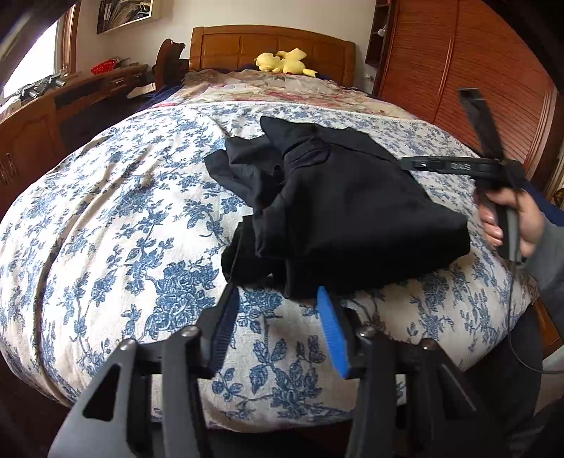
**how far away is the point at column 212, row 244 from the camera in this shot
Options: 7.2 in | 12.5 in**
7.2 in

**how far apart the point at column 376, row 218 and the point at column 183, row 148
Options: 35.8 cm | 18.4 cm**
35.8 cm

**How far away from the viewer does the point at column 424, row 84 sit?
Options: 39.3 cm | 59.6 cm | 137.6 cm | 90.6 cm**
90.6 cm

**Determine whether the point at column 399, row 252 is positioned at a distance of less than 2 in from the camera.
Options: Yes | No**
No

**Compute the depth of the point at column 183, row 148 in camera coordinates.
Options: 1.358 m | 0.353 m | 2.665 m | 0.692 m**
0.353 m

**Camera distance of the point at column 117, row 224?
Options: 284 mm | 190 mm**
190 mm

